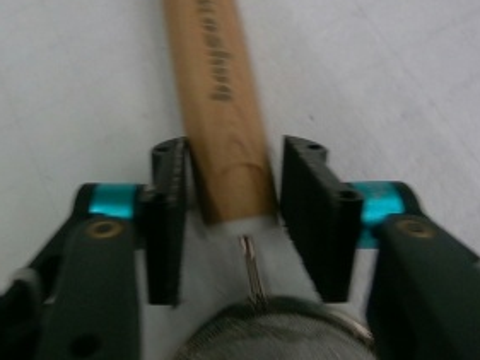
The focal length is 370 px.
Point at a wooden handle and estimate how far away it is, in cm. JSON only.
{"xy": [217, 98], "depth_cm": 8.9}
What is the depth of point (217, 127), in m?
0.088
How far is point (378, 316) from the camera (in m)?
0.064
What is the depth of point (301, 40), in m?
0.123
